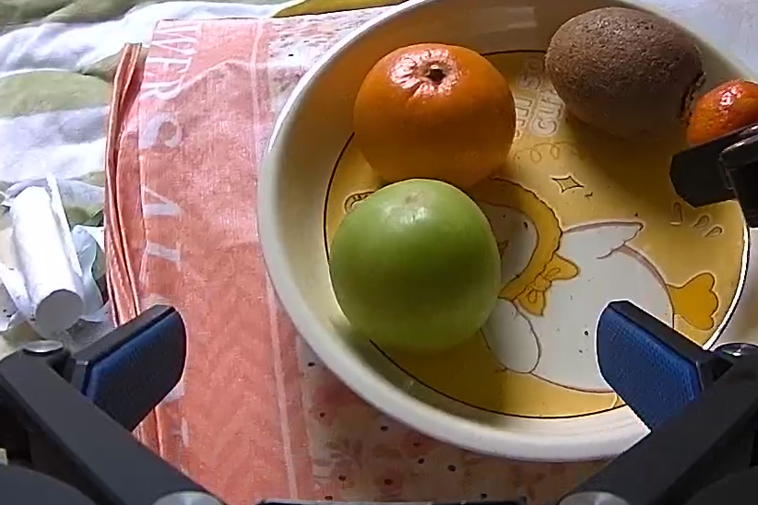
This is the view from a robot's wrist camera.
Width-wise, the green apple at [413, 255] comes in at 5 centimetres.
